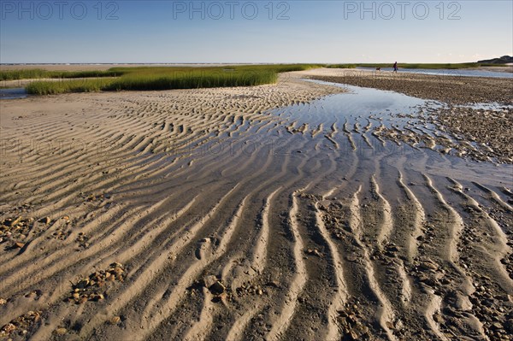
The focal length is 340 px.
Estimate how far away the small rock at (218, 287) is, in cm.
294.3
